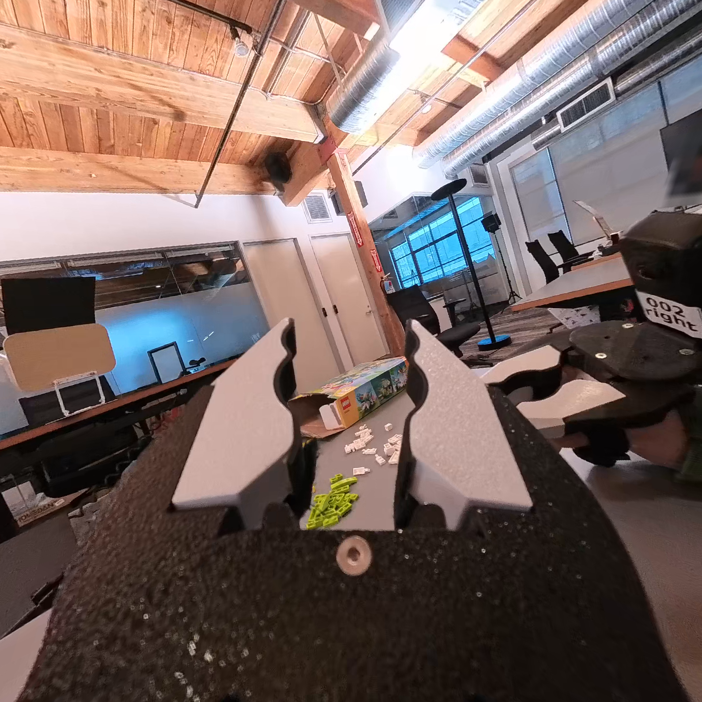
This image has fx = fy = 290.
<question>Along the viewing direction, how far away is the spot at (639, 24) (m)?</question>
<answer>3.113 metres</answer>
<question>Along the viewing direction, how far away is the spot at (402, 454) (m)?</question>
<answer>0.081 metres</answer>
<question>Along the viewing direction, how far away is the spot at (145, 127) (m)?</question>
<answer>3.052 metres</answer>
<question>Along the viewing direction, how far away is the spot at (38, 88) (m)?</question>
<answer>2.032 metres</answer>
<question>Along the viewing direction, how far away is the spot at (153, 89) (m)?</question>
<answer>2.467 metres</answer>
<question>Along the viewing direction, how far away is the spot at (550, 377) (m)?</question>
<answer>0.223 metres</answer>
